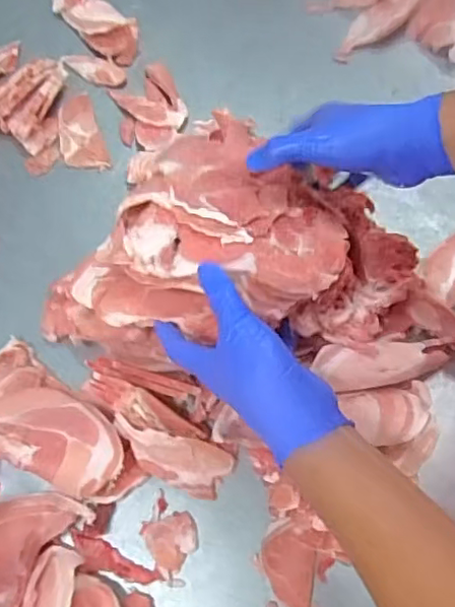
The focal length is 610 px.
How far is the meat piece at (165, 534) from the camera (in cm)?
53.7
